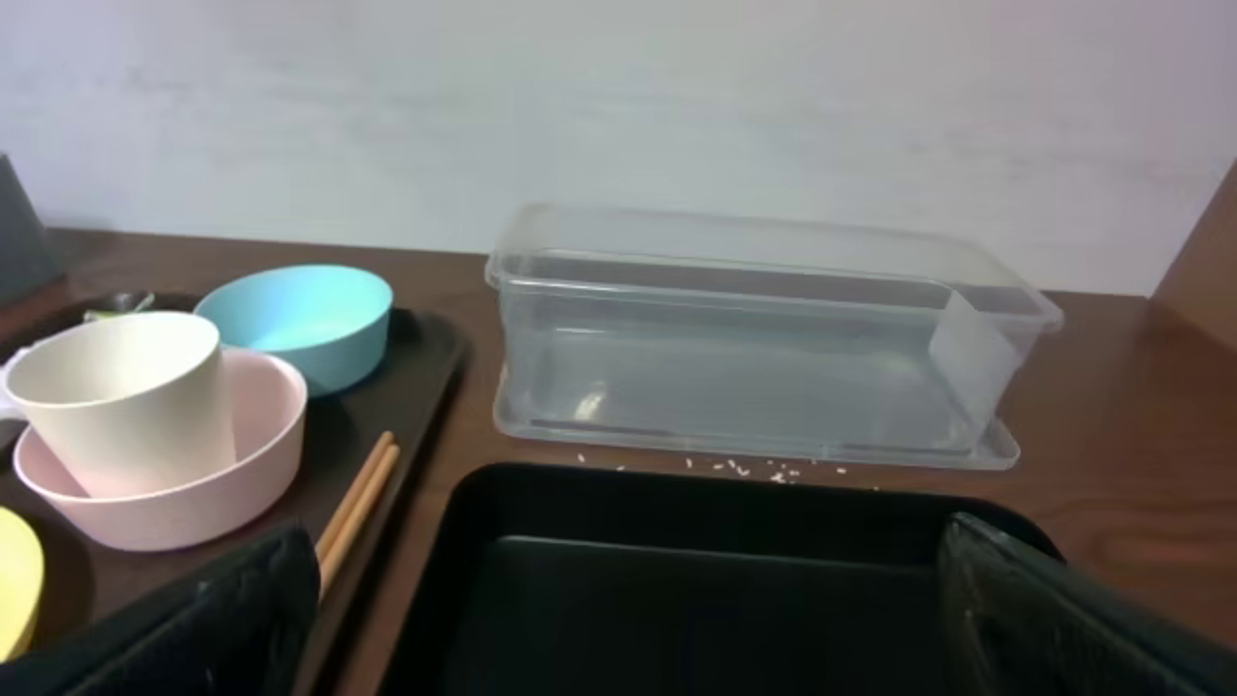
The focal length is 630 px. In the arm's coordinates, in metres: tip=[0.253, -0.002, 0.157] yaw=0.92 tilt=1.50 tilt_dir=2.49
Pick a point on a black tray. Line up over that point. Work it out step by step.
Black tray: pixel (621, 582)
Spot straight below the gripper: below the picture
Error right in the picture: about 0.009 m
Error up in the picture: about 0.136 m
Picture right, in the arm's axes = (cos(yaw), sin(yaw)) = (cos(0.92), sin(0.92)) = (0.606, 0.796)
Picture up, in the arm's axes = (-sin(yaw), cos(yaw)) = (-0.796, 0.606)
Move = error right * picture right + error up * picture up = 0.009 * (0.606, 0.796) + 0.136 * (-0.796, 0.606) = (-0.103, 0.090) m
Goal = tip + move = (0.253, -0.002) + (-0.103, 0.090) = (0.150, 0.088) m
Distance to move = sqrt((-0.103)^2 + 0.090^2) = 0.137 m
Already lined up (within 0.02 m)? 0.137 >= 0.02, so no
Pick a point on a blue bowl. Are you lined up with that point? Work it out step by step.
Blue bowl: pixel (302, 312)
Spot straight below the gripper: below the picture
Error right in the picture: about -0.222 m
Error up in the picture: about 0.338 m
Picture right, in the arm's axes = (cos(yaw), sin(yaw)) = (cos(0.92), sin(0.92)) = (0.606, 0.796)
Picture up, in the arm's axes = (-sin(yaw), cos(yaw)) = (-0.796, 0.606)
Move = error right * picture right + error up * picture up = -0.222 * (0.606, 0.796) + 0.338 * (-0.796, 0.606) = (-0.404, 0.028) m
Goal = tip + move = (0.253, -0.002) + (-0.404, 0.028) = (-0.151, 0.026) m
Distance to move = sqrt((-0.404)^2 + 0.028^2) = 0.405 m
Lined up (within 0.02 m)? 0.405 >= 0.02, so no
